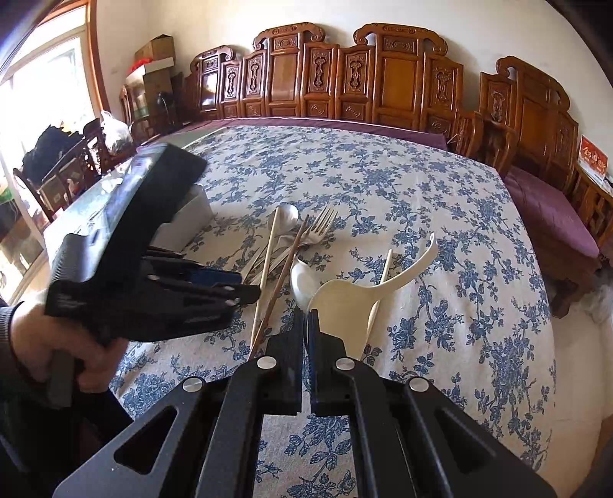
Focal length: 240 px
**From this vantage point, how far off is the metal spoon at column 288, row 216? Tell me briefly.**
Roughly 31.5 centimetres.

